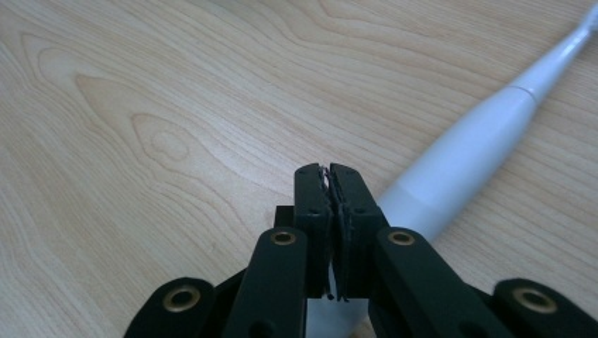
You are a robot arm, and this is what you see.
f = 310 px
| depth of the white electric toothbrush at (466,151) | 12.5 centimetres. |
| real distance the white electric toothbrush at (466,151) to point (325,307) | 8.5 centimetres. |
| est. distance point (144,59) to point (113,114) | 4.1 centimetres. |
